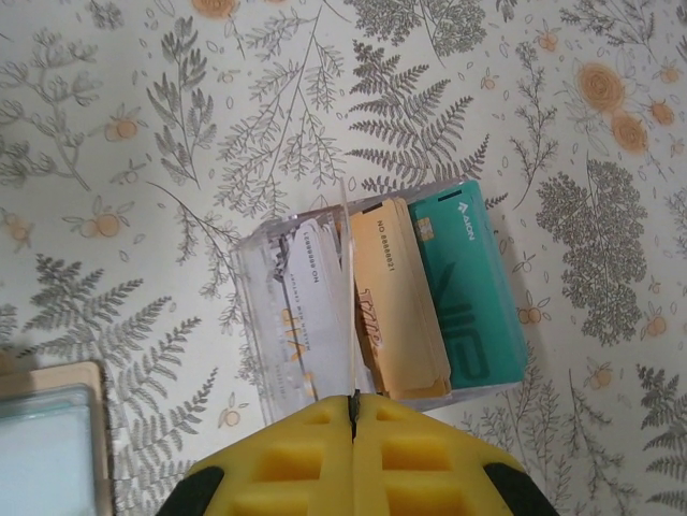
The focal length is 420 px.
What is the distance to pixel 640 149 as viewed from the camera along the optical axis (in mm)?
311

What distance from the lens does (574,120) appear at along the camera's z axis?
304mm

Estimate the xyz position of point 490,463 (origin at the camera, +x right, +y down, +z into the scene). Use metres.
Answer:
(0.021, 0.030, 0.061)

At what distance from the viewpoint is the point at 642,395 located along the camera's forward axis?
273mm

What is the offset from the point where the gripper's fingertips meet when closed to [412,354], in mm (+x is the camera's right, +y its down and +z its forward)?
(29, 8, 98)

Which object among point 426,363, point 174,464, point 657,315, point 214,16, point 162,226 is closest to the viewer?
point 426,363

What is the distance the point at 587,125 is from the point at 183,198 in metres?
0.287

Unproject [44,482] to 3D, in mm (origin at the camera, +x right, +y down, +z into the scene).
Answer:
(-142, 105, 195)

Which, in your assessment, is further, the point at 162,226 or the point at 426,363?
the point at 162,226

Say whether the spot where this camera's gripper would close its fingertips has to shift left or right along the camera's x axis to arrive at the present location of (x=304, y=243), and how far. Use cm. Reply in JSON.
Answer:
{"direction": "left", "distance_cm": 2.2}

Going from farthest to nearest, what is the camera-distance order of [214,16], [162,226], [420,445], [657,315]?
[657,315] > [214,16] > [162,226] > [420,445]

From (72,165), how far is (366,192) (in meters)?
0.169

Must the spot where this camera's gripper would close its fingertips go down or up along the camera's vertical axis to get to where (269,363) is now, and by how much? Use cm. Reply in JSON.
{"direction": "down", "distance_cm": 2.1}

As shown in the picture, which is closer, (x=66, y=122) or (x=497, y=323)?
(x=497, y=323)

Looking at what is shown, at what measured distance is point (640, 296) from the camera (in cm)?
28.7

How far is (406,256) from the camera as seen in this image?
194 mm

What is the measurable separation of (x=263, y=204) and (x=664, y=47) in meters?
0.348

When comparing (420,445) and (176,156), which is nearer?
(420,445)

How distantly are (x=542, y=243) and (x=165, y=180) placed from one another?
0.242 metres

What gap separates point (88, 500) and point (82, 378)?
0.056m

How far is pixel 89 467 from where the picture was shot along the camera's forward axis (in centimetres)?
20.0

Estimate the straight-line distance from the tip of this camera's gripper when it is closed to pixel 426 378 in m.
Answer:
0.103

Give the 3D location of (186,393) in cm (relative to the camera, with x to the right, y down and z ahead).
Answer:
(-8.5, 7.2, 22.2)

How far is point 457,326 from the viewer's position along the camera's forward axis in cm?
19.9

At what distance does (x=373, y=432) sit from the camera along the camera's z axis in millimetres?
72

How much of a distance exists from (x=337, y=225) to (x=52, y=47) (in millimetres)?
202

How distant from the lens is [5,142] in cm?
22.7
